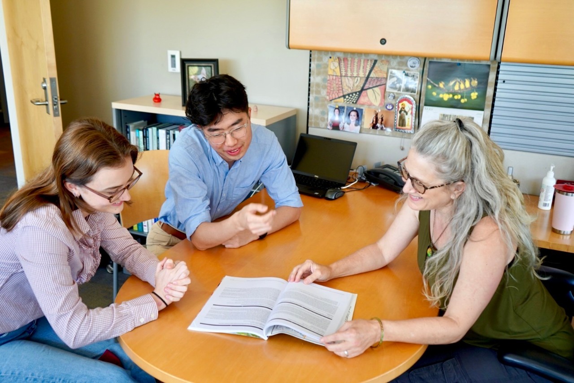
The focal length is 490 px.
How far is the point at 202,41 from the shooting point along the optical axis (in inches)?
111

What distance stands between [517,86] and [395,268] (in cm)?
121

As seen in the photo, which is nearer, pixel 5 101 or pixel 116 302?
pixel 116 302

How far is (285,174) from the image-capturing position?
193 cm

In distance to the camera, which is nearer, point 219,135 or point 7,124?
point 219,135

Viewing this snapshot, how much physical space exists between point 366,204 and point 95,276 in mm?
1693

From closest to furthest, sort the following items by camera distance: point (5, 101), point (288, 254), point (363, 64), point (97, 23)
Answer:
1. point (288, 254)
2. point (363, 64)
3. point (97, 23)
4. point (5, 101)

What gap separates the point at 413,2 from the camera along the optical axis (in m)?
1.97

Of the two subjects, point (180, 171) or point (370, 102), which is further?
point (370, 102)

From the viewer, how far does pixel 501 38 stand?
189 centimetres

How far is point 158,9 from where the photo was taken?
2.88 m

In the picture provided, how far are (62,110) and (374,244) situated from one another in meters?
2.63

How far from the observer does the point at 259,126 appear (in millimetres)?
1980

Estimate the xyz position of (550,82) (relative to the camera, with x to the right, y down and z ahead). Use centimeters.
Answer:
(117, -49, 217)

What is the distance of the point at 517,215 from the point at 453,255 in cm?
20

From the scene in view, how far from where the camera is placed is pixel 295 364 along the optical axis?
3.58 ft

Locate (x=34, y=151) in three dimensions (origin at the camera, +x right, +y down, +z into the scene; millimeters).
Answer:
(-1486, -235, 2875)

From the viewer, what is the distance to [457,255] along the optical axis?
1320mm

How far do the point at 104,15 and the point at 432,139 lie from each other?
248 centimetres

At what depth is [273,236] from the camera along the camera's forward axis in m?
1.74

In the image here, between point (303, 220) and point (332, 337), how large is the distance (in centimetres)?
82

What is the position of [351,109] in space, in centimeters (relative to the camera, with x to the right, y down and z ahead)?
(34, -43, 257)

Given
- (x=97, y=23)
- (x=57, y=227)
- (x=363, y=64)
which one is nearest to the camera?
(x=57, y=227)
